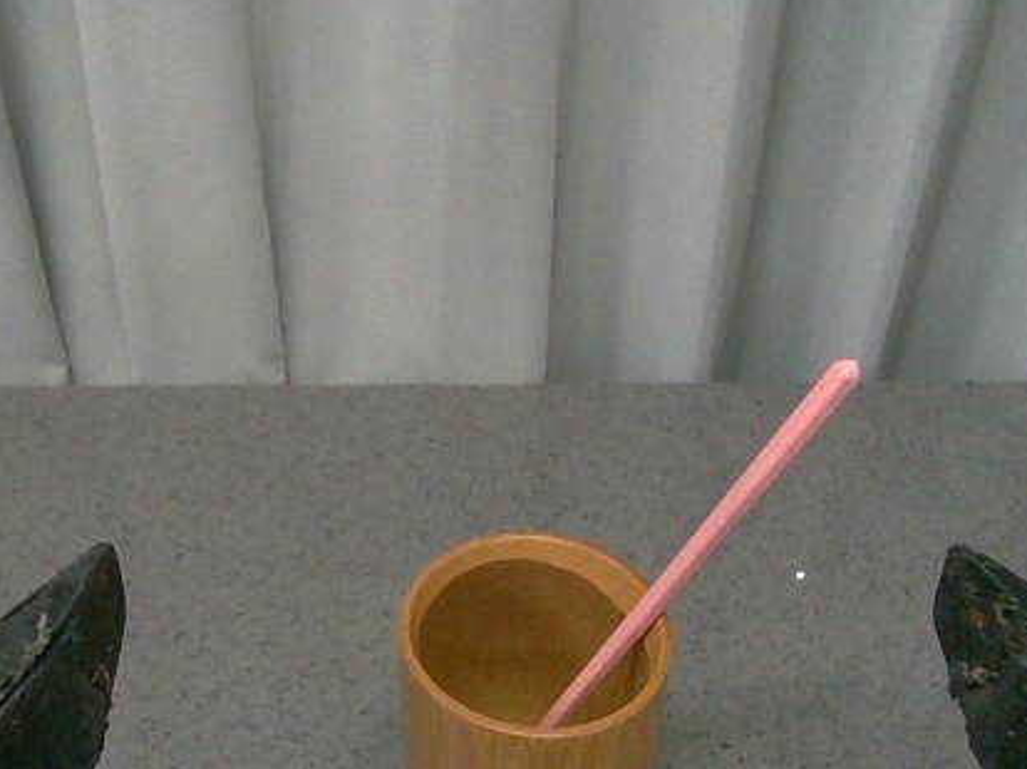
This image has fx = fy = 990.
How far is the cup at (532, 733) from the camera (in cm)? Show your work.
Physical span ≈ 7.4 cm
Opposite edges: (408, 733), (656, 733)
Span in pixels = 656 - 408 = 248 px
Distance from the camera = focal length × physical span / span in pixels = 990 × 7.4 / 248 = 29.5 cm
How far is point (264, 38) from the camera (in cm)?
55.8
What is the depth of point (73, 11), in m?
0.53
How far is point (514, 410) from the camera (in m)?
0.62
